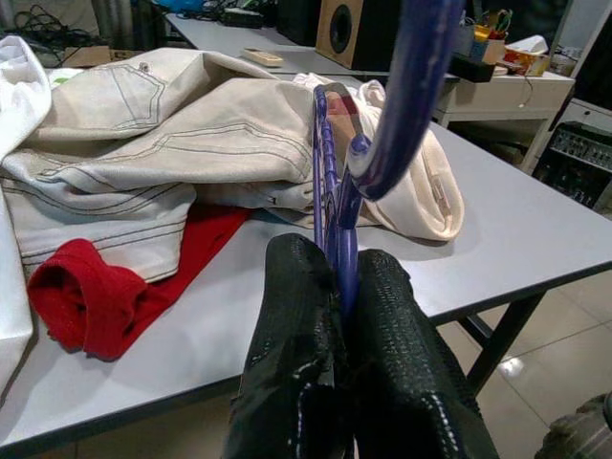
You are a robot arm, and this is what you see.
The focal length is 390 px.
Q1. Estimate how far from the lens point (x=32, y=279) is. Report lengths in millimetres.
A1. 219 mm.

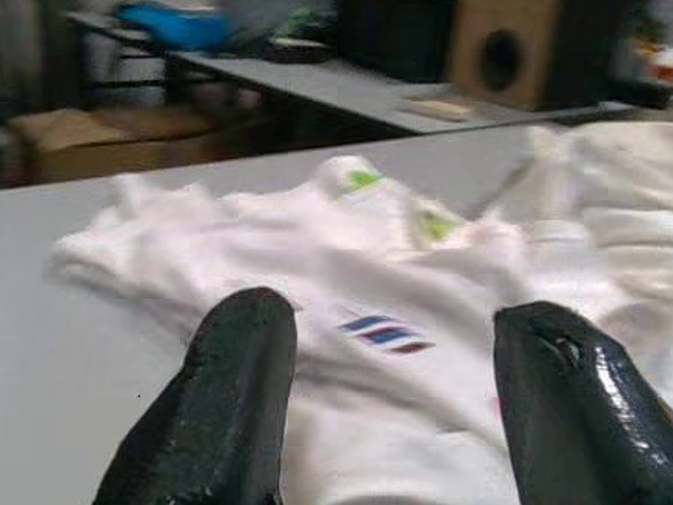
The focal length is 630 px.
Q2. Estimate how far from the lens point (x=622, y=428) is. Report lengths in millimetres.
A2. 65 mm.

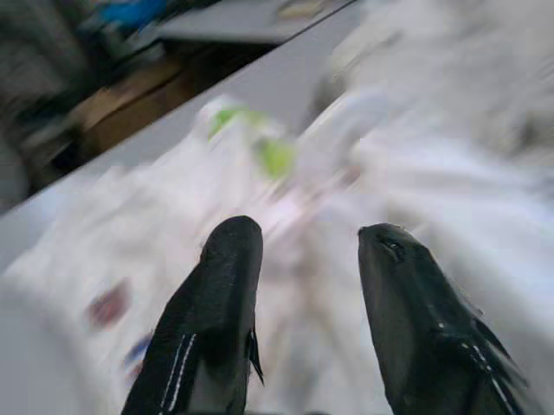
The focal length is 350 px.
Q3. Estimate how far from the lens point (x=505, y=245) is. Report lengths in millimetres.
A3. 145 mm.

